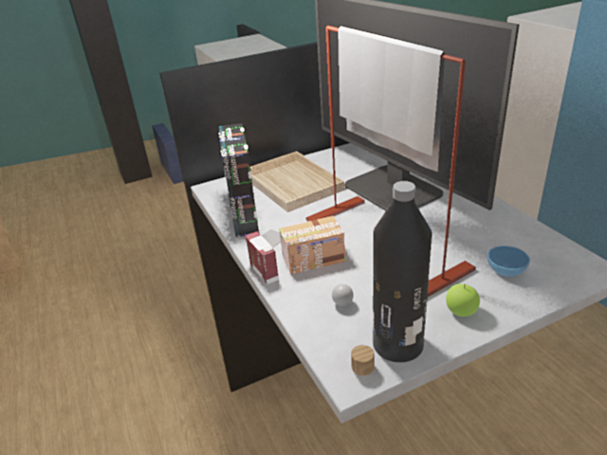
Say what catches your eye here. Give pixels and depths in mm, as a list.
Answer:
- bottle [400,278]: 773 mm
- cylinder [362,359]: 839 mm
- box [312,245]: 1066 mm

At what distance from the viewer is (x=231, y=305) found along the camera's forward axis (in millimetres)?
1749

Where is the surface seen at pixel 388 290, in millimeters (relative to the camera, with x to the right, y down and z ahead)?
(129, 96, 795)

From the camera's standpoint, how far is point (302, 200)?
130.7cm

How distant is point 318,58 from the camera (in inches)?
57.60

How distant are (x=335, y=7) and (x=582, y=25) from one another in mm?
1145

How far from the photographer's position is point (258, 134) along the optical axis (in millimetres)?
1492

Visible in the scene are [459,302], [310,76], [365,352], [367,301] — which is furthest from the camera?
[310,76]

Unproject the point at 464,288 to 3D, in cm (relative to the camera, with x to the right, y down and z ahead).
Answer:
(28.7, 10.9, 93.1)

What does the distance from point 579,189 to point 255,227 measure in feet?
5.061

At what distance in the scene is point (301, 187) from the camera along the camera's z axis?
4.590 feet

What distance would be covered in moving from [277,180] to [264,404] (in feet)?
2.942

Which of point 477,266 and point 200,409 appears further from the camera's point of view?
point 200,409

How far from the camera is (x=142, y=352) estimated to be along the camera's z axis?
215.4 centimetres

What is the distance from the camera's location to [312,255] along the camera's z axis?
3.544 feet

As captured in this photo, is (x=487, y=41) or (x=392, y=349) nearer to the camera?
(x=392, y=349)

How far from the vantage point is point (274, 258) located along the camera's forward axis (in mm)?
1045

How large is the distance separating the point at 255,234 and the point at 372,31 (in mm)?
542
